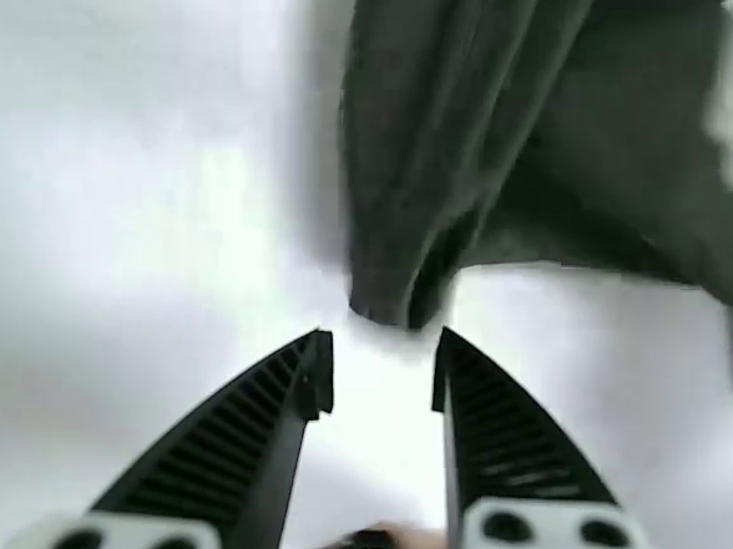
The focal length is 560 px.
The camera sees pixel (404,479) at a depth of 25 centimeters.
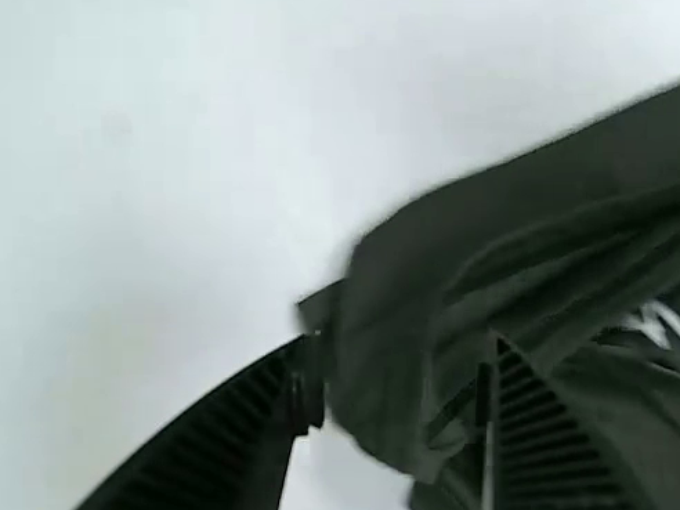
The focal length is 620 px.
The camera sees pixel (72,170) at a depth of 39 centimeters.
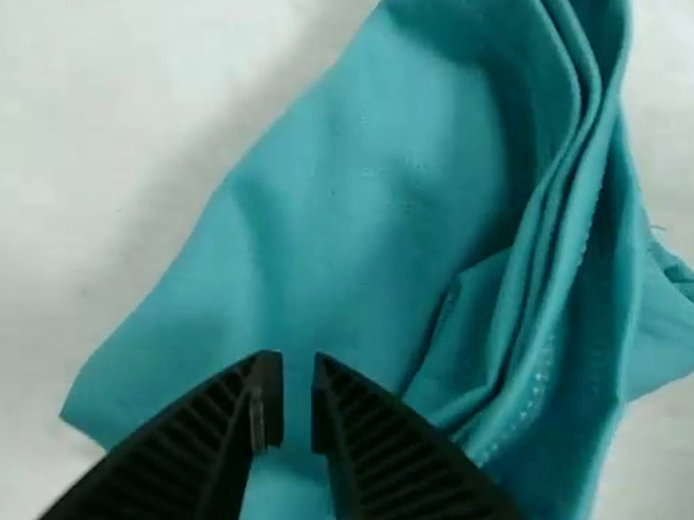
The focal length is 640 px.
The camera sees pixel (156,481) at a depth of 9 centimeters.
